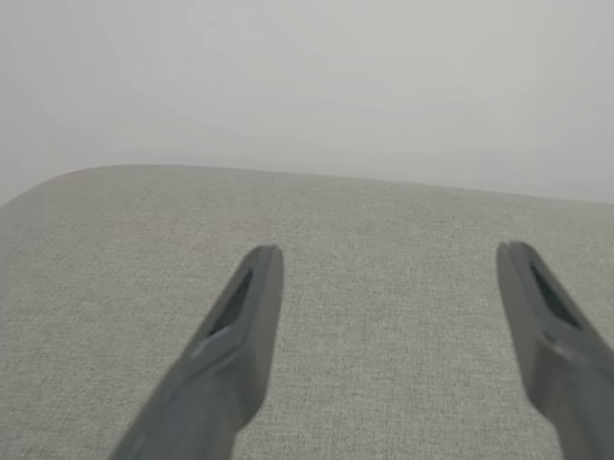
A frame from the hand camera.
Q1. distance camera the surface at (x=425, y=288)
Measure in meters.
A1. 0.333 m.

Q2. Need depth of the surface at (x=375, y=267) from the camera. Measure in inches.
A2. 13.9 in.

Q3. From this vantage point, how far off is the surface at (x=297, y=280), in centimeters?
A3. 34.6 cm.

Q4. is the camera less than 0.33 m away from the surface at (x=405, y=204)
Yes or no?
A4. No.

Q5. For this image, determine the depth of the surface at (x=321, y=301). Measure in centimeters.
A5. 32.8 cm.

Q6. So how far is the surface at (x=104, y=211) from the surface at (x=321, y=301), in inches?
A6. 8.0 in.

